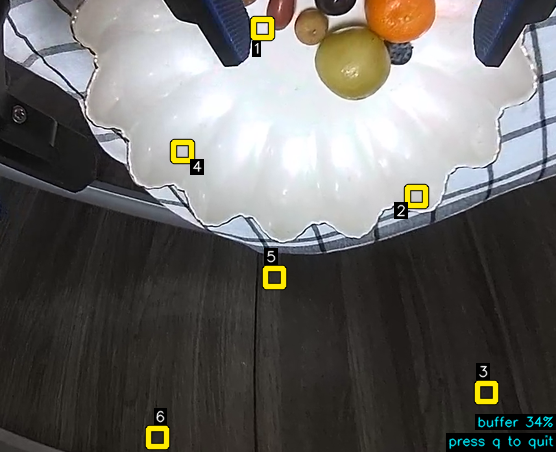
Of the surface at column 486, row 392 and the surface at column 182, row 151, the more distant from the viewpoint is the surface at column 486, row 392.
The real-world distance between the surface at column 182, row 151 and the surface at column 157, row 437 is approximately 286 mm.
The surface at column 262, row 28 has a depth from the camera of 248 mm.
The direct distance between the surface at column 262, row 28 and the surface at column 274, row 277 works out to 331 mm.
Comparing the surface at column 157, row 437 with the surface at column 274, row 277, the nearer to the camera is the surface at column 157, row 437.
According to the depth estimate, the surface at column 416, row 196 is 298 mm from the camera.
